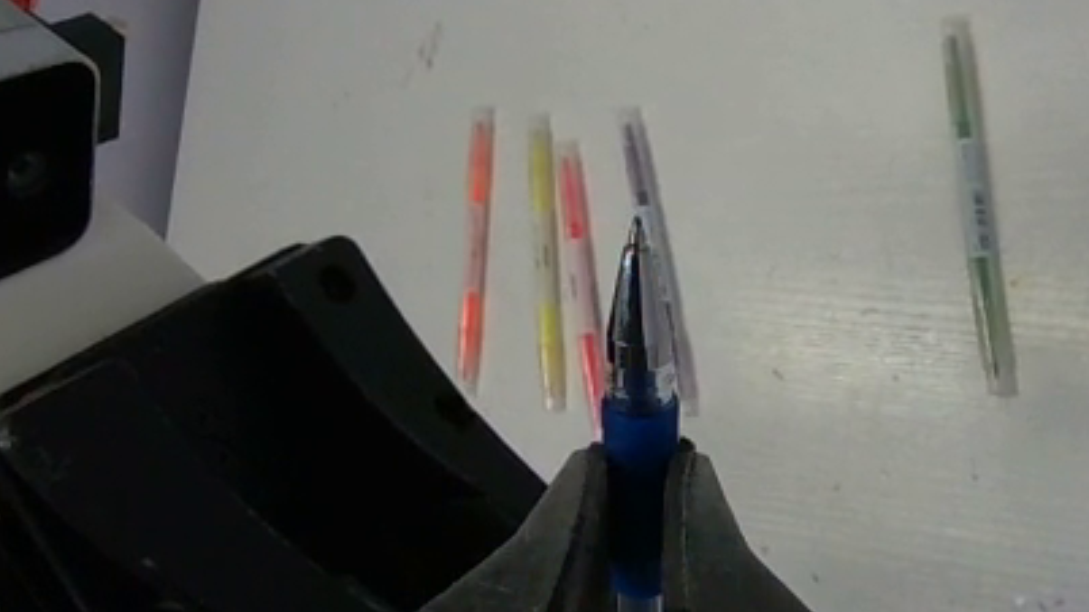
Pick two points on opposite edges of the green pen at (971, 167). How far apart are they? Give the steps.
Physical size ≈ 15.4 cm
Edges: (952, 20), (1002, 394)
Size in pixels = √((1002 − 952)² + (394 − 20)²) = 377 px
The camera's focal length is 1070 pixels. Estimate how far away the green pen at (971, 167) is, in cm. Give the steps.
Depth = focal length × physical size / size in pixels = 1070 × 15.4 / 377 = 43.7 cm
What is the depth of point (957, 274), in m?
0.423
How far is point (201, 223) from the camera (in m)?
0.717
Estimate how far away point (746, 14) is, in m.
0.491
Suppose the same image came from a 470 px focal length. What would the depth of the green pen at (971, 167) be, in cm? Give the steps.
Depth = focal length × physical size / size in pixels = 470 × 15.4 / 377 = 19.2 cm
